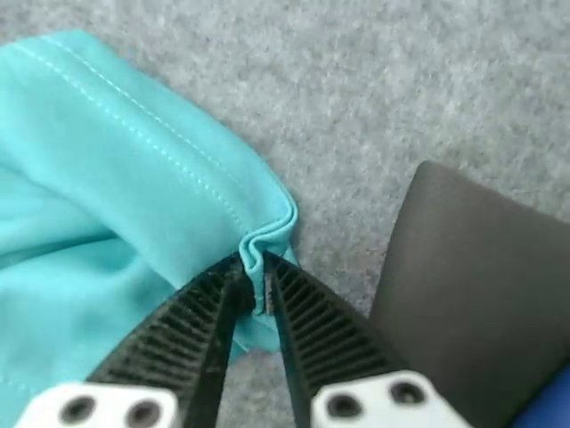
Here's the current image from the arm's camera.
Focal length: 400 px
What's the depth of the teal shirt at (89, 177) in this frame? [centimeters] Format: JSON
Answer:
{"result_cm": 11}
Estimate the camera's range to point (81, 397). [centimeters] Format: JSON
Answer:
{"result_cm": 7}
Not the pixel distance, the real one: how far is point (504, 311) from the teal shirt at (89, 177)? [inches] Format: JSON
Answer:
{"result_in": 4}
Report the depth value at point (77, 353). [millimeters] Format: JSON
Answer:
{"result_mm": 120}
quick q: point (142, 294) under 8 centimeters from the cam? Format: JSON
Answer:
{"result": false}
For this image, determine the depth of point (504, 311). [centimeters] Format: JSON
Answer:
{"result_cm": 10}
